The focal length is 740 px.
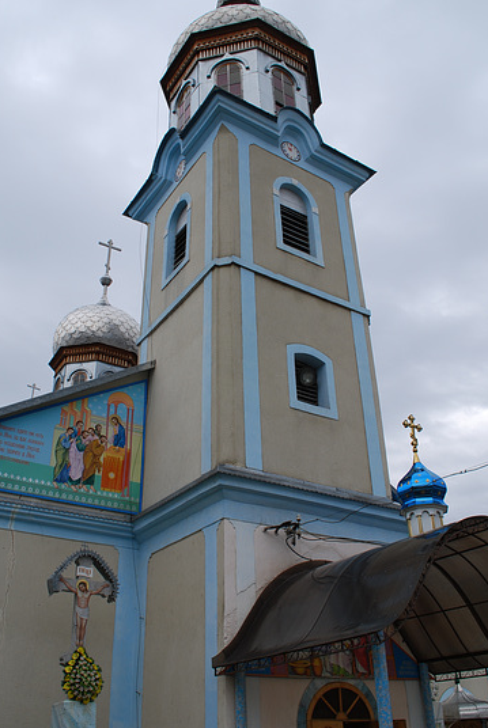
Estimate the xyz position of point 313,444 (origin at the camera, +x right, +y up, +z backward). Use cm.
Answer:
(107, -125, -1145)

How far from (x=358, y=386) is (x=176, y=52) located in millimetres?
9333

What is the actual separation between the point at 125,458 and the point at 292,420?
3.02 m

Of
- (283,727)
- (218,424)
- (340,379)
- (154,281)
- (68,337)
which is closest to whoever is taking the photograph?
(283,727)

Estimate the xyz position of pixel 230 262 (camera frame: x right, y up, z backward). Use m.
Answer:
(-0.22, 1.67, -12.12)

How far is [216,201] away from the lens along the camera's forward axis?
1294 cm

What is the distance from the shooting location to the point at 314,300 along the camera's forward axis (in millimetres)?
13011

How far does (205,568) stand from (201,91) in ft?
34.1

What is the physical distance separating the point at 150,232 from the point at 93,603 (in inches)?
312

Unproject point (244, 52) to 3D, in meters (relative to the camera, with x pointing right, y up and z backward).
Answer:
(0.00, 6.75, -15.90)

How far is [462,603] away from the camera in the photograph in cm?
992

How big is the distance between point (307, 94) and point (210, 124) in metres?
3.89

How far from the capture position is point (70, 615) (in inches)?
428

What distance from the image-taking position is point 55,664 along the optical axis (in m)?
10.4

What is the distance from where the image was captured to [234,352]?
444 inches

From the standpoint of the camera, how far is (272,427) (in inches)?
436

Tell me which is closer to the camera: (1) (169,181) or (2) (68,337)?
(1) (169,181)

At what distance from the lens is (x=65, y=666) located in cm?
842

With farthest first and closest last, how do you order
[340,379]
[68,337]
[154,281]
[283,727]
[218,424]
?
[68,337] → [154,281] → [340,379] → [218,424] → [283,727]

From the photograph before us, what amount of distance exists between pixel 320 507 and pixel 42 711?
473cm

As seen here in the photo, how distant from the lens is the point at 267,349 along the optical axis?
11.8 metres

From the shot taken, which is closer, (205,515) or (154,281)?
(205,515)

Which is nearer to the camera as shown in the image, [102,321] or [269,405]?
[269,405]
